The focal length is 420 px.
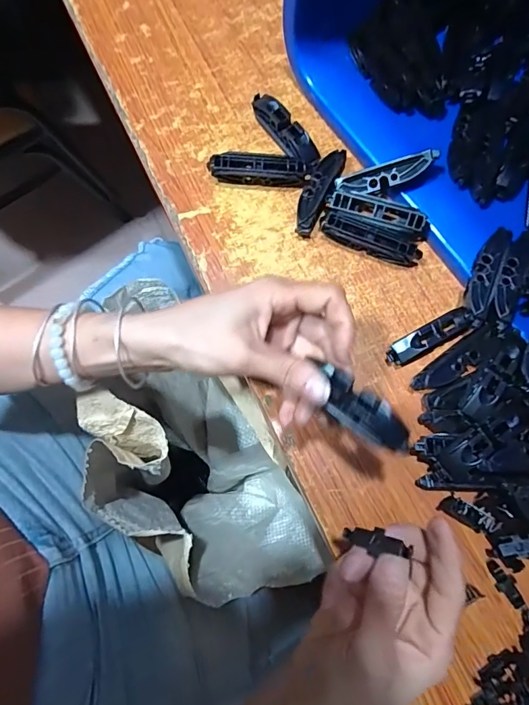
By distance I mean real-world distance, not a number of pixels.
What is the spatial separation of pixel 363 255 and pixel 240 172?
0.12m

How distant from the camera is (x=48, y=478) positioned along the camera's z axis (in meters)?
0.40

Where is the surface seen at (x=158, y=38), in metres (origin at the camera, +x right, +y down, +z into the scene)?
(-0.095, -0.282, 0.390)

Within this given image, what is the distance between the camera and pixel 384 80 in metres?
0.36

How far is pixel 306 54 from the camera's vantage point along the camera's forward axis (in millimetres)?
359

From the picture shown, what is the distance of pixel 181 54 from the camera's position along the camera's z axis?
0.39 metres

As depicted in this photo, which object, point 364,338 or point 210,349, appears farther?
point 364,338

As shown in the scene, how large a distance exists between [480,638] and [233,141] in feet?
1.40

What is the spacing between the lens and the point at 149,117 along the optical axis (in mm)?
369

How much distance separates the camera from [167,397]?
43.8 cm

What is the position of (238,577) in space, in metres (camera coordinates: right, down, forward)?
(-0.024, 0.214, 0.396)

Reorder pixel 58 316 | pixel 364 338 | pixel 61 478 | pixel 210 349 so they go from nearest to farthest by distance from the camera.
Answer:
1. pixel 210 349
2. pixel 58 316
3. pixel 364 338
4. pixel 61 478

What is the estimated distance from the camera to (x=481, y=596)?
0.915 ft

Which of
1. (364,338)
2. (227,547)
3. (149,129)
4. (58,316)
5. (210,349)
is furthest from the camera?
(227,547)

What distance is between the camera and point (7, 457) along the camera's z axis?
1.284 feet

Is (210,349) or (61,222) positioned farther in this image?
(61,222)

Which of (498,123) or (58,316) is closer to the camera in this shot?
(58,316)

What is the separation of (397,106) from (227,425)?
35.6 cm

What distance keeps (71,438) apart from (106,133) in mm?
959

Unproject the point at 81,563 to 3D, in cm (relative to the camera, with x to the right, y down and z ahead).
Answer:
(-16.0, 18.5, 36.9)

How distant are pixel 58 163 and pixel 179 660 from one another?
75.6 cm

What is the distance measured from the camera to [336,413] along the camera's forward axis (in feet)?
0.78

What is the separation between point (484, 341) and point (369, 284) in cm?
9.7
